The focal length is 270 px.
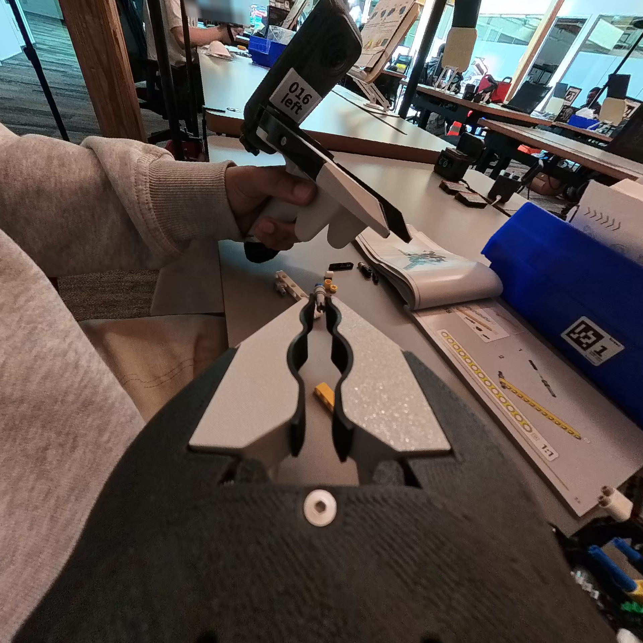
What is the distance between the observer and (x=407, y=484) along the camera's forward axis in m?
0.06

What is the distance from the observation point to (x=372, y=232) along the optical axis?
1.271 ft

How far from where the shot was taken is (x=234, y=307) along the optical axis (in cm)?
24.3

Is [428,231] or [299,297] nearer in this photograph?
[299,297]

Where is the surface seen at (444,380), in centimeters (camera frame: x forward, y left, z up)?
(23.0, -10.5, -5.1)

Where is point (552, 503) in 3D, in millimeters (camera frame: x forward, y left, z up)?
(175, -150, -118)

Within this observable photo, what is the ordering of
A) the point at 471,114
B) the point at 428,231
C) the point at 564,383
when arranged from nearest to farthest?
the point at 564,383
the point at 428,231
the point at 471,114

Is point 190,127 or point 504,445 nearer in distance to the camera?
point 504,445

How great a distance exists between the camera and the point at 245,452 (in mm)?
63

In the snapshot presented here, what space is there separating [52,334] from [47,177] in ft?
0.59

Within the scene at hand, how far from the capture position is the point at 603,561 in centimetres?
12.5

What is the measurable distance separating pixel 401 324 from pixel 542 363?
0.465 feet

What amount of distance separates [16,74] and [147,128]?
6.866 ft

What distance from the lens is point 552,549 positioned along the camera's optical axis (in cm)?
4.8

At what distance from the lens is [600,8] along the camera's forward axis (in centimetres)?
481.2

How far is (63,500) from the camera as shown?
9.6 cm

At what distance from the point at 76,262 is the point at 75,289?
116.8 cm
